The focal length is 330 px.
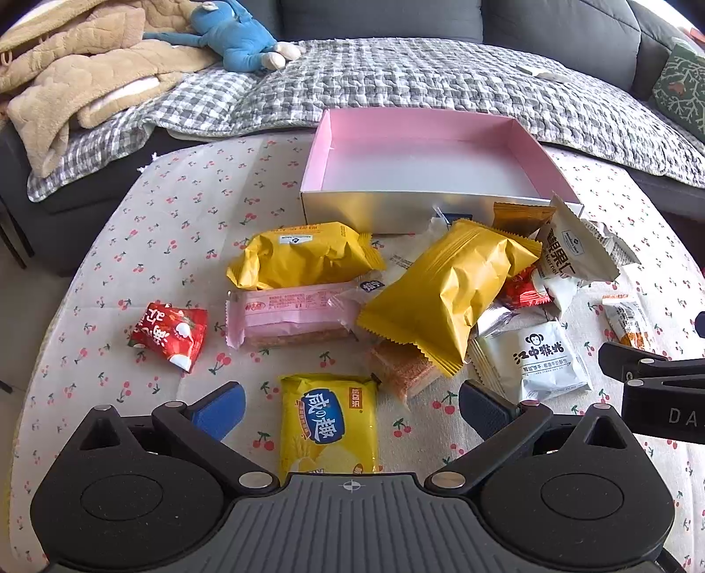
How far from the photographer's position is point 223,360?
222 millimetres

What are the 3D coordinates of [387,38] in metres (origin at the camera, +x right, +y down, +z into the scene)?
(0.091, -0.693, 0.646)

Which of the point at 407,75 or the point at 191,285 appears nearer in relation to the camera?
the point at 191,285

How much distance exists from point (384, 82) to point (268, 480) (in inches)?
19.66

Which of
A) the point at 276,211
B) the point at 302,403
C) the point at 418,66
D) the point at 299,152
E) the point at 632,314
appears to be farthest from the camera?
the point at 418,66

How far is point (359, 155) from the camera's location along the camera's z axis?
0.36 m

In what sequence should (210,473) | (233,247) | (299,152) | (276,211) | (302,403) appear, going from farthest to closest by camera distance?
(299,152) > (276,211) > (233,247) > (302,403) > (210,473)

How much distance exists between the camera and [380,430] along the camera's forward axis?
0.615 feet

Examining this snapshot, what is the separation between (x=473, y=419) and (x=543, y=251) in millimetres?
143

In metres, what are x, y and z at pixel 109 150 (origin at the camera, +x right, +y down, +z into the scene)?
(-0.445, -0.280, 0.428)

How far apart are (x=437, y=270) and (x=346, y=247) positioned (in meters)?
0.07

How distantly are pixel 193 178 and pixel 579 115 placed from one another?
58.3 centimetres

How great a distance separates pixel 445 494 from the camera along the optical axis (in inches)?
2.24

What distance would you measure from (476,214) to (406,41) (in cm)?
68.7

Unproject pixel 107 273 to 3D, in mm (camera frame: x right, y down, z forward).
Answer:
(-261, -33, 279)

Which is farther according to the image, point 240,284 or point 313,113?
point 313,113

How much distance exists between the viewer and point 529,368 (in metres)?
0.18

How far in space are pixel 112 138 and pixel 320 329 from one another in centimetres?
57.0

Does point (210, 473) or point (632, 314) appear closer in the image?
point (210, 473)

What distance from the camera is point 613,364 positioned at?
133 millimetres

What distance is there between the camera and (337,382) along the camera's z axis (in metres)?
0.19

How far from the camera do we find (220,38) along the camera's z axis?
1.706 feet

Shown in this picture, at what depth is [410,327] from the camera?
0.589 feet
